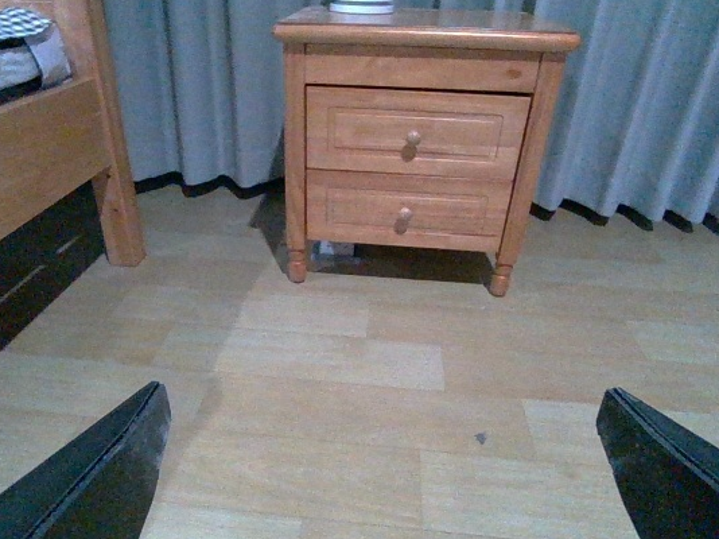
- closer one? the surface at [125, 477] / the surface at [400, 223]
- the surface at [125, 477]
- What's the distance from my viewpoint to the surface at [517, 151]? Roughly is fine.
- approximately 91 cm
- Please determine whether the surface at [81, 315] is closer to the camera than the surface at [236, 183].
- yes
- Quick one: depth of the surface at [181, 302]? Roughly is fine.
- approximately 102 cm
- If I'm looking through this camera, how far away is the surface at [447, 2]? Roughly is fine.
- approximately 107 cm
